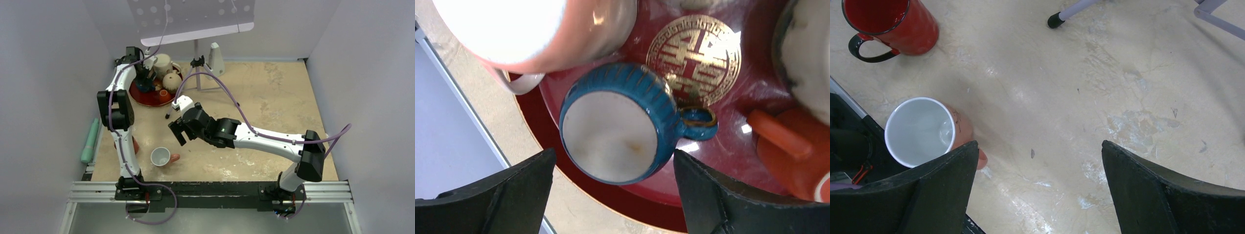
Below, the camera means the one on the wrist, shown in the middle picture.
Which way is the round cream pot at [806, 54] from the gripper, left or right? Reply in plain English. Hmm, right.
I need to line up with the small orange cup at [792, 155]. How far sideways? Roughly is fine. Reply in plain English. Roughly 112 mm right.
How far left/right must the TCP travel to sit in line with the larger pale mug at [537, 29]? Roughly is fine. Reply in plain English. Approximately 28 mm left.
